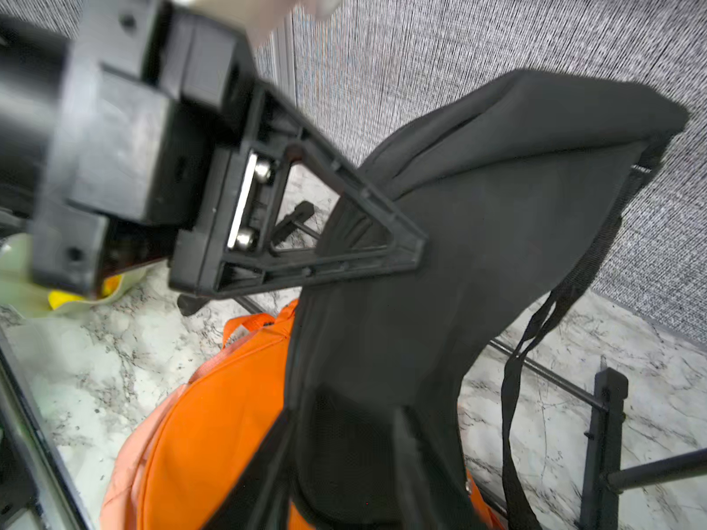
1. the depth at the fabric at pixel x=508, y=220?
Roughly 4.7 inches
2. Is the point at x=28, y=436 further back in the scene than the point at x=59, y=186? True or false?
True
3. Work out how far the point at x=487, y=206 is from the camera's viewpoint.
Roughly 4.6 inches
4. Say which is more distant from the camera: the point at x=172, y=249 or the point at x=30, y=442.
The point at x=30, y=442
5. Depth estimate for the point at x=424, y=84, please.
Roughly 23.8 inches
6. What's the 3D distance the point at x=172, y=249 to the fabric at pixel x=508, y=220?
Roughly 4.9 inches
7. Can you tell how far the point at x=326, y=233 is from the camera?
Roughly 4.5 inches
